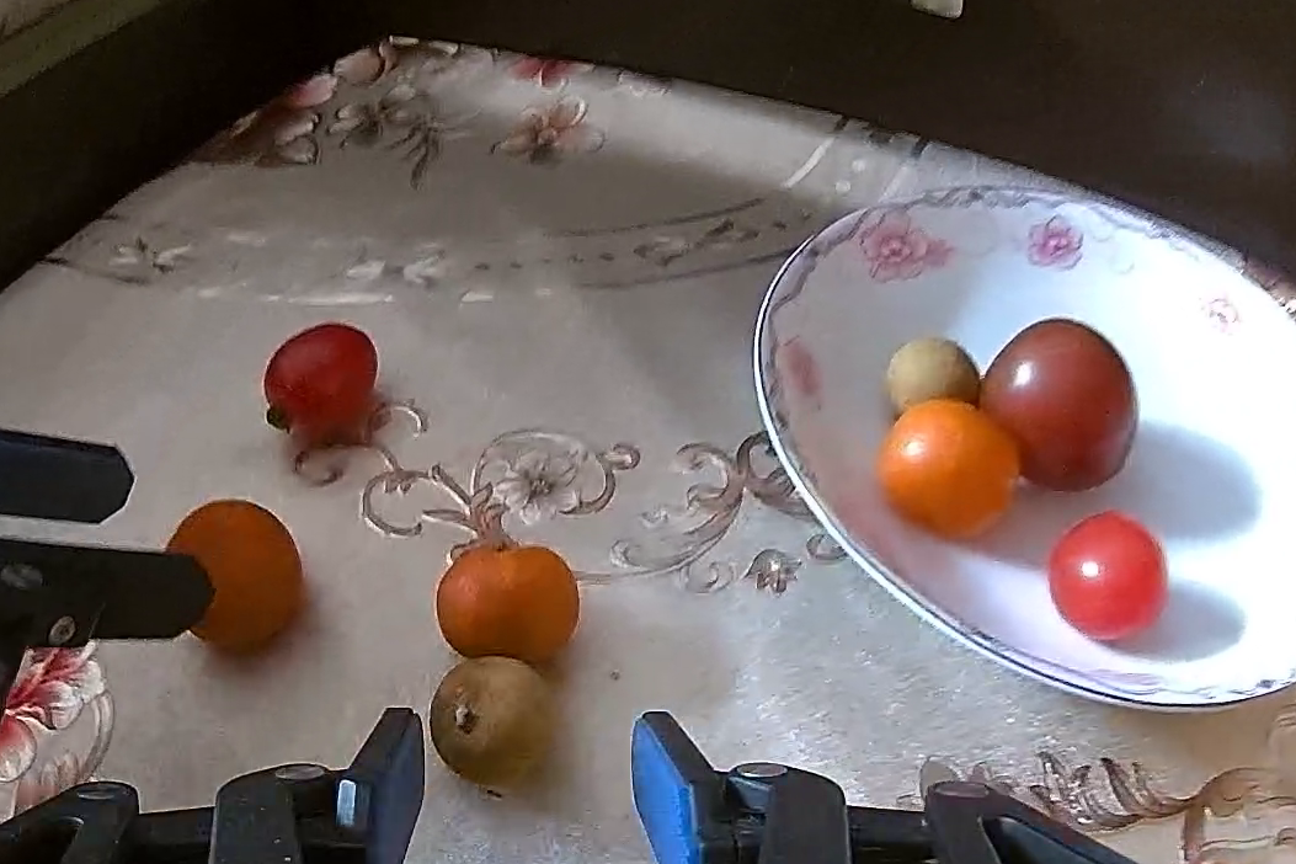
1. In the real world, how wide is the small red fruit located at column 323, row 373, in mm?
32 mm
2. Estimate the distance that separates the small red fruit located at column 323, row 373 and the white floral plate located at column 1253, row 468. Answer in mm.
271 mm
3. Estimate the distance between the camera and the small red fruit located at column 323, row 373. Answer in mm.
248 mm
